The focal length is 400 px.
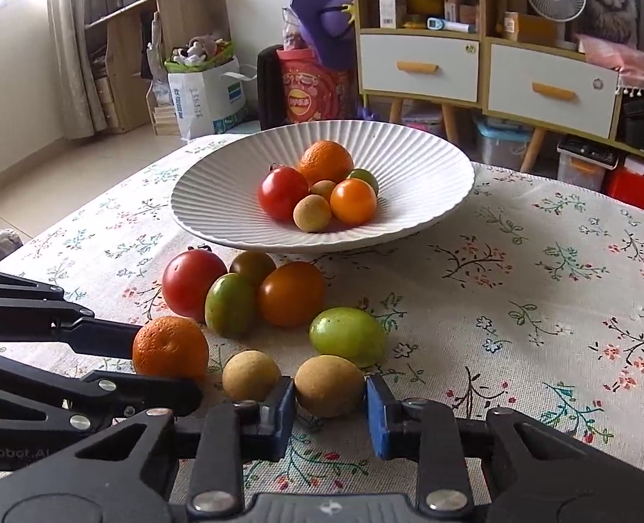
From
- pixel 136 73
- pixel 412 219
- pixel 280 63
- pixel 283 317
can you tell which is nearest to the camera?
pixel 283 317

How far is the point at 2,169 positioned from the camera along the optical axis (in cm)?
160.6

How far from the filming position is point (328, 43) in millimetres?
1128

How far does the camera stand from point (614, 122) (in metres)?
0.768

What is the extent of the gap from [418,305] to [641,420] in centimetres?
13.0

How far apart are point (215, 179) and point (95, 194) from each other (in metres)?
1.250

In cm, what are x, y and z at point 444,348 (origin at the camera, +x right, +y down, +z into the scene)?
(5.8, 4.0, 17.7)

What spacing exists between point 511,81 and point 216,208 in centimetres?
94.6

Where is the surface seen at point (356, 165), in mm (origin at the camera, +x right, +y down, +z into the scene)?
(27, -78, 312)

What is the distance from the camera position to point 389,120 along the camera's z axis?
1181 mm

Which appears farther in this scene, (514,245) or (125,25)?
(125,25)

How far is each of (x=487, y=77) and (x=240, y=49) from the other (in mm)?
1121

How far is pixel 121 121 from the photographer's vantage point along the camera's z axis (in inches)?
73.39

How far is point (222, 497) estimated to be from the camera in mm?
54

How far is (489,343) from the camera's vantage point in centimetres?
17.4

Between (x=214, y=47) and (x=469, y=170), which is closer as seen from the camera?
(x=469, y=170)

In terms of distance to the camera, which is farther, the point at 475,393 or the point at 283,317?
the point at 283,317

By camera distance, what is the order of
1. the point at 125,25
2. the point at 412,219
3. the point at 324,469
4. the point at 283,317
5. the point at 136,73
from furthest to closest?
the point at 136,73 → the point at 125,25 → the point at 412,219 → the point at 283,317 → the point at 324,469

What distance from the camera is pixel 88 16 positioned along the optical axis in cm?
161.3

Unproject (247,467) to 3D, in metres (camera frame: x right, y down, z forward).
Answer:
(-0.030, 0.079, 0.137)

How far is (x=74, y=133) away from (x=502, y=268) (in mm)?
2343

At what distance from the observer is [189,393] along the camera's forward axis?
150 mm

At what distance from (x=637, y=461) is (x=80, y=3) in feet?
8.075
